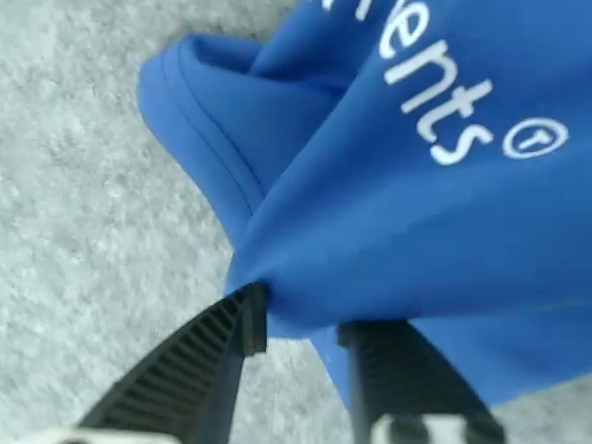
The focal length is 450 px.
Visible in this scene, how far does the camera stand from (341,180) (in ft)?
0.402

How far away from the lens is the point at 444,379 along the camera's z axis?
0.090 m

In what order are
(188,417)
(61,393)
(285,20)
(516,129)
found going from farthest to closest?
1. (61,393)
2. (285,20)
3. (516,129)
4. (188,417)

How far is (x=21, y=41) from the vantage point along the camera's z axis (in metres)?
0.164

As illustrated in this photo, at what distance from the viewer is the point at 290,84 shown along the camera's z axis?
0.136 meters

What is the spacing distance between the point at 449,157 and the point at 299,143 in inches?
1.75

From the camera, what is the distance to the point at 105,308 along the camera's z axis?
7.15 inches

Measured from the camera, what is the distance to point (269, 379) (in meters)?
0.168

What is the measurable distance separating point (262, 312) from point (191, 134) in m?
0.062

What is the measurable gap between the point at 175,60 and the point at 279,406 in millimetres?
126

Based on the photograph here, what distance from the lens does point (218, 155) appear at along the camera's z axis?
0.143 meters

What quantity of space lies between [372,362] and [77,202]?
0.131m

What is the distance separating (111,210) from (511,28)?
0.143 meters

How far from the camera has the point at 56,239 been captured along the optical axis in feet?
0.591

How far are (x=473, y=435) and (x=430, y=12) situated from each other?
10.0 cm

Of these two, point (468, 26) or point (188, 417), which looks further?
point (468, 26)

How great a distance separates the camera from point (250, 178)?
143 mm

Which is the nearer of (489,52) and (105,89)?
(489,52)

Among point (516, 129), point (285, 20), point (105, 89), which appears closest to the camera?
point (516, 129)

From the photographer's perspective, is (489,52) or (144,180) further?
(144,180)

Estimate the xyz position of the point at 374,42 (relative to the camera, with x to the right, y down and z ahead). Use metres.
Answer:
(0.022, -0.050, 0.126)

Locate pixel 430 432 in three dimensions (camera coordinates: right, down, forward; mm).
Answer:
(22, 34, 75)

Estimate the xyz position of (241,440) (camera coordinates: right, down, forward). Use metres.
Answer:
(-0.021, 0.085, 0.178)
